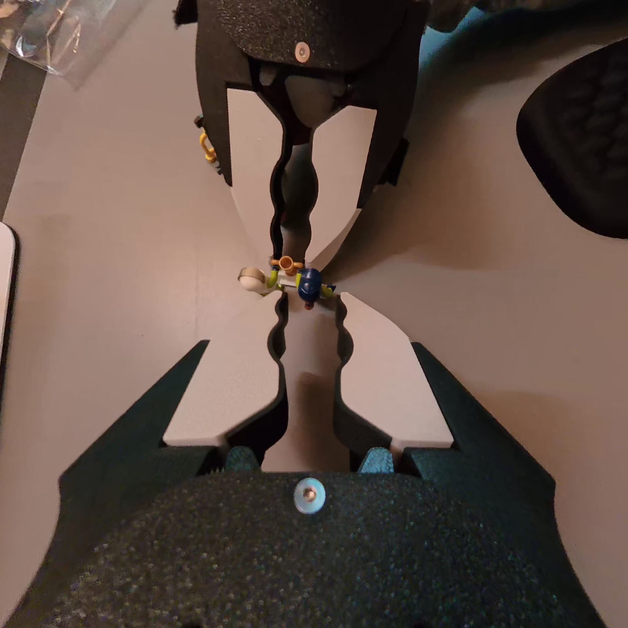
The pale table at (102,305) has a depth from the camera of 8 in.
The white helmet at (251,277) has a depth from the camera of 6 in.
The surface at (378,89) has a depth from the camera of 4 in.
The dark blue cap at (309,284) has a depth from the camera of 5 in.
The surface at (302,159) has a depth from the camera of 8 in.
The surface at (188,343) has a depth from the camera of 7 in.
